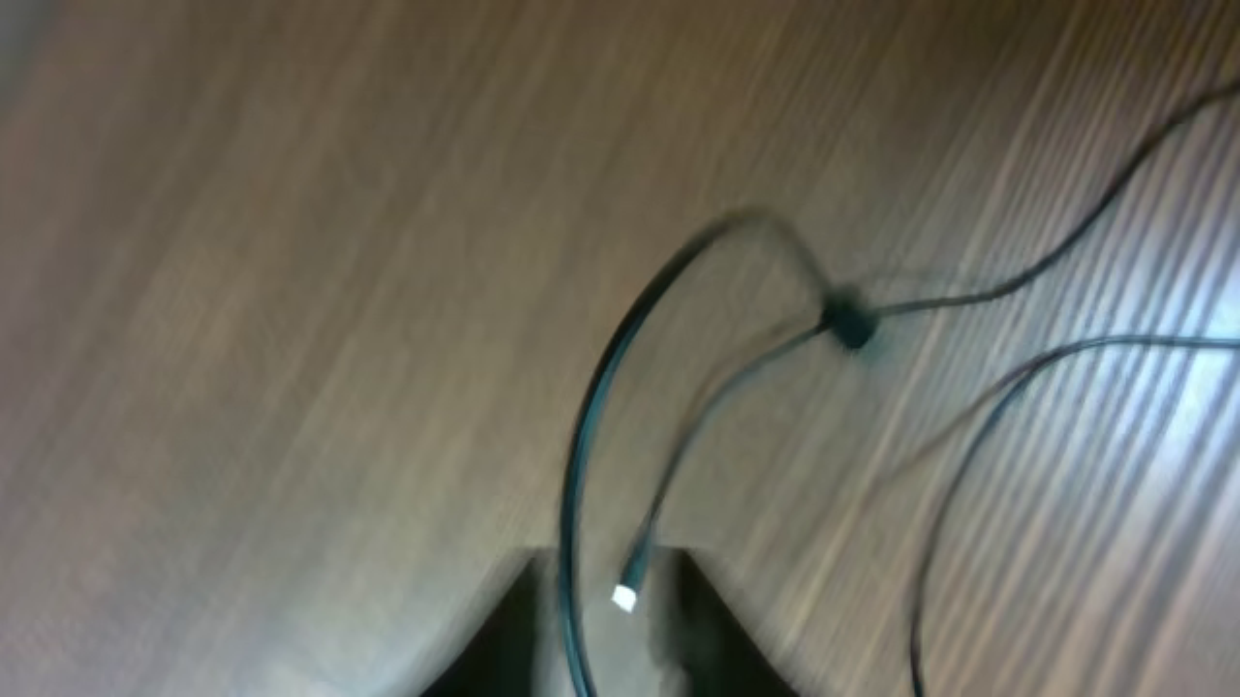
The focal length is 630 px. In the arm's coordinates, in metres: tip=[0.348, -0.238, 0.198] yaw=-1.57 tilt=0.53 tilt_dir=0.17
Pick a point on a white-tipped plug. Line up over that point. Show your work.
White-tipped plug: at (628, 595)
Going straight down, the gripper lands at: (660, 458)
Gap right in the picture ≈ -0.015 m
Gap up in the picture ≈ -0.065 m
Picture right, in the arm's axes = (cos(yaw), sin(yaw)) = (cos(-1.57), sin(-1.57)) = (0.001, -1.000)
Picture up, in the arm's axes = (-sin(yaw), cos(yaw)) = (1.000, 0.001)
Move = gap right × picture right + gap up × picture up = -0.015 × (0.001, -1.000) + (-0.065) × (1.000, 0.001) = (-0.065, 0.015) m
Goal = tip + move = (0.348, -0.238) + (-0.065, 0.015) = (0.283, -0.223) m
Distance to move = √((-0.065)² + 0.015²) = 0.067 m
Already lined up (within 0.02 m)? 0.067 ≥ 0.02, so no
